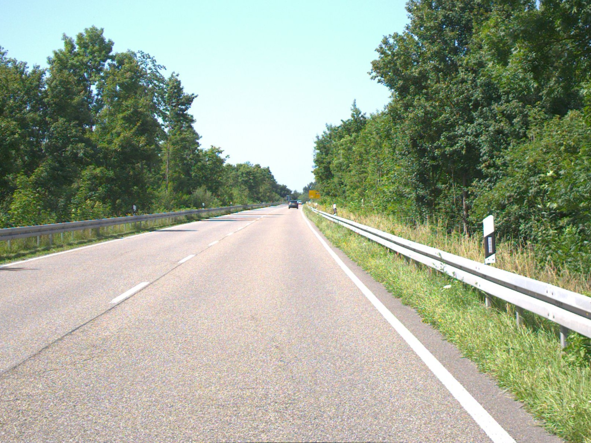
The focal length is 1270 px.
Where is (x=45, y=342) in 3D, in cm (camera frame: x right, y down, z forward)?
(-267, 129, 1353)

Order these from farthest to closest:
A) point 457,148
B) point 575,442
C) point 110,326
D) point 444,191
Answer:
point 444,191, point 457,148, point 110,326, point 575,442

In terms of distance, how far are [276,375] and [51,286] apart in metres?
11.9

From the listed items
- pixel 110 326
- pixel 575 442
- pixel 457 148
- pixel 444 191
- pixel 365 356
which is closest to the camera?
pixel 575 442

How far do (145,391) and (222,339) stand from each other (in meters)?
3.74

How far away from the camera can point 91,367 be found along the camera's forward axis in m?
11.6

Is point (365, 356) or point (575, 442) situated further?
point (365, 356)

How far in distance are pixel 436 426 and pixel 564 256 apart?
22.3 meters

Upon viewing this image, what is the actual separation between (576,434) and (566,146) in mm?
26694

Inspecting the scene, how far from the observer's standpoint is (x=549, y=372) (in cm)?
997

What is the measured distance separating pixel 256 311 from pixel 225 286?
4995 mm

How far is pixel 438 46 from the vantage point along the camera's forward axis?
43.4 metres

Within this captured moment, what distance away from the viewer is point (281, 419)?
8937 millimetres

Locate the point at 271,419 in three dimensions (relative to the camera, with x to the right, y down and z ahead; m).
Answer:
(-0.17, 1.38, 8.89)

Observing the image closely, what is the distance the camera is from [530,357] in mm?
10496

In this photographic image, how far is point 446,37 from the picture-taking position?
1739 inches

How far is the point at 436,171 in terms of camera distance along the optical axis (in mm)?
49356

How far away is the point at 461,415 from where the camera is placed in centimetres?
908

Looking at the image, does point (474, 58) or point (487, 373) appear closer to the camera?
point (487, 373)

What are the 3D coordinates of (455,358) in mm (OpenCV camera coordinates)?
(1557, 1328, 12352)

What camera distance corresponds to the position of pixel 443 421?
882 cm

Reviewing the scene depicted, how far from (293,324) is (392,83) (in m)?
30.3

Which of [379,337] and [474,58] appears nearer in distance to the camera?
[379,337]
